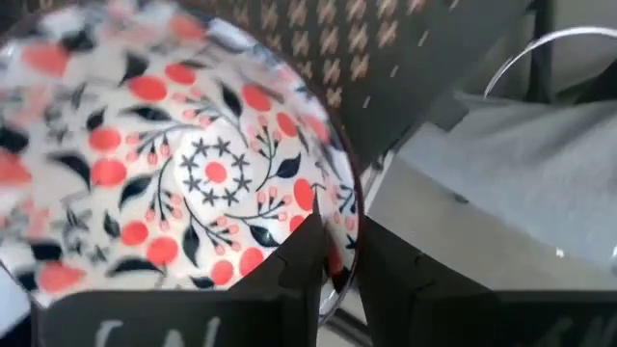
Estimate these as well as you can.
The depth of the floral mini bowl at (174, 165) is 5 inches.
The z-distance from the camera to point (423, 263) is 3 inches.
From the viewpoint of this photo, point (549, 200) is 15 inches away.
The distance between the lens and point (75, 147) is 5 inches.
